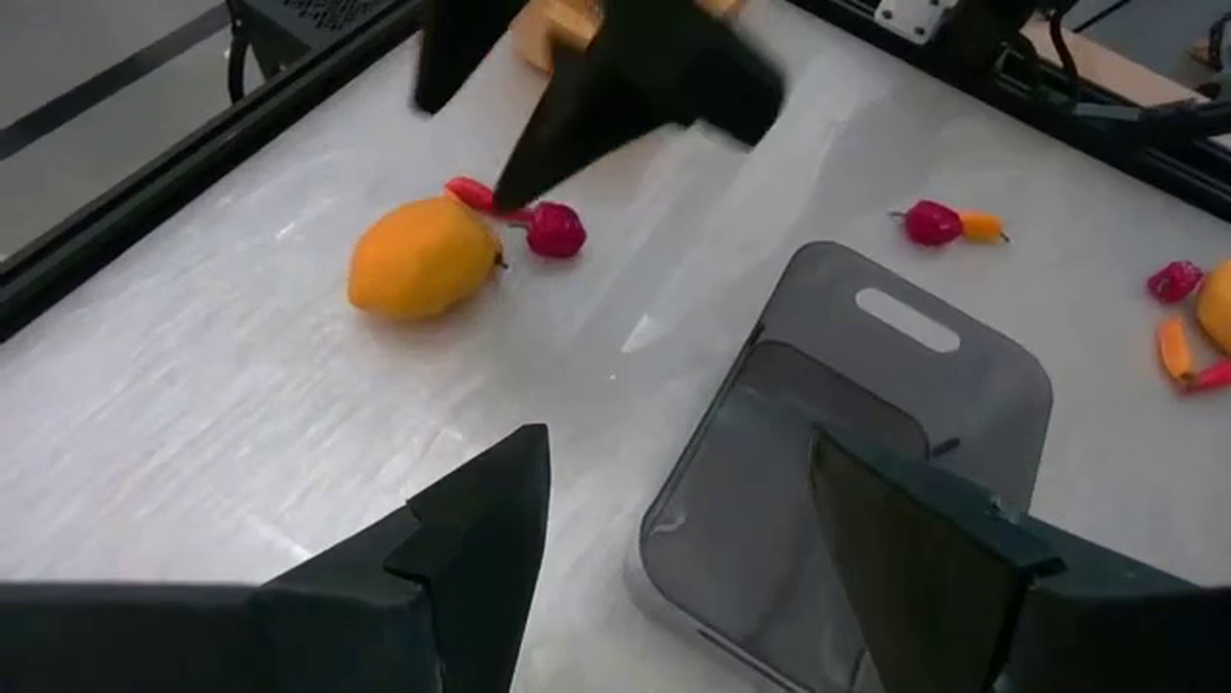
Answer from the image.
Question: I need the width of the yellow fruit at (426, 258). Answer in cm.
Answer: Just about 5.5cm.

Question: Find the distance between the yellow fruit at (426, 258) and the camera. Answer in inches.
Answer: I'd estimate 12.1in.

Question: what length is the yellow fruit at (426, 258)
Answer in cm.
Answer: 7.8cm end to end.

